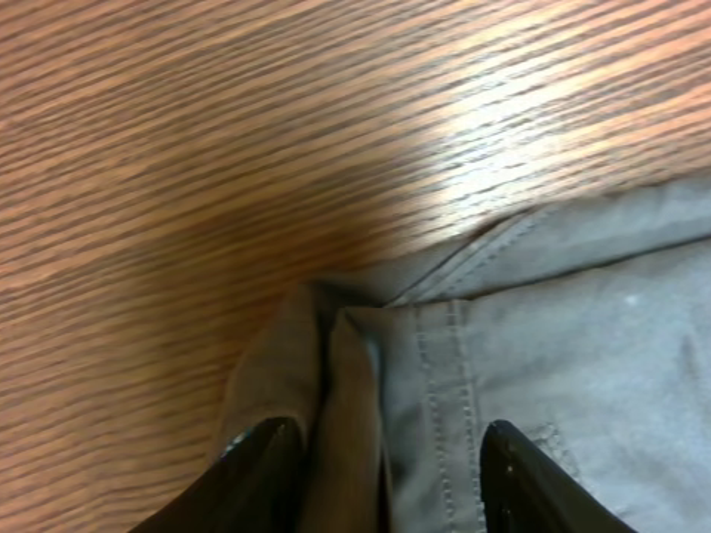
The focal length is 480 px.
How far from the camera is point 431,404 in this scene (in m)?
0.137

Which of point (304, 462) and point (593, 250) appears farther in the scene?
point (593, 250)

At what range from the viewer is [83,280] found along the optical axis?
14.5 cm

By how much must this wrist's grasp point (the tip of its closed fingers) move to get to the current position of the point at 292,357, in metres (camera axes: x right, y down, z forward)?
(-0.023, -0.011, 0.029)

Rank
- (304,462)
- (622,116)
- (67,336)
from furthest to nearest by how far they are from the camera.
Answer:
(67,336) > (622,116) > (304,462)

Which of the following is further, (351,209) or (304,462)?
(351,209)

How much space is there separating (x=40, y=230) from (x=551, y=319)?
5.79 inches

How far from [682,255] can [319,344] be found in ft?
0.341

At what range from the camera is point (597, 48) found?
123mm

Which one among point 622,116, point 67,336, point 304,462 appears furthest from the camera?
point 67,336

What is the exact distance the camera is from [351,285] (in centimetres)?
13.8

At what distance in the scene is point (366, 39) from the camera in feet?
0.419

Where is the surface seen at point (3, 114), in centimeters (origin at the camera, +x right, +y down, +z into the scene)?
(-9.6, -4.2, 13.9)

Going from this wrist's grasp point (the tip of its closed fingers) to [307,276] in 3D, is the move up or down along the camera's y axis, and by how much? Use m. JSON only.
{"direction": "up", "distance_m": 0.031}

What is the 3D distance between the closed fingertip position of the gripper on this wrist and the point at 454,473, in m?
0.055

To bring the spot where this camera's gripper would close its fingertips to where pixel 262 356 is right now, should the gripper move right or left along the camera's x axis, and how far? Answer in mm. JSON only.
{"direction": "left", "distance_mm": 31}

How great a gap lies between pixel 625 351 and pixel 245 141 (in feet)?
0.402

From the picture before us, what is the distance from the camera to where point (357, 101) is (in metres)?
0.130

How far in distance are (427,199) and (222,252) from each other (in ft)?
0.196

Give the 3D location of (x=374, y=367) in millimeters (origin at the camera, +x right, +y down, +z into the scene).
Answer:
(5, 28, 133)

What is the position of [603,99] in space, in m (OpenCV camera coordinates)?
(0.067, -0.045, 0.125)

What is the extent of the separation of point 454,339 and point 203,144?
0.290ft

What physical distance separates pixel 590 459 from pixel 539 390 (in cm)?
2.9

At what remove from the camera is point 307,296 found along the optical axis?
13.6 centimetres

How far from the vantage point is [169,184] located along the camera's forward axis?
138 millimetres

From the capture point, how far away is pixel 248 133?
134 mm
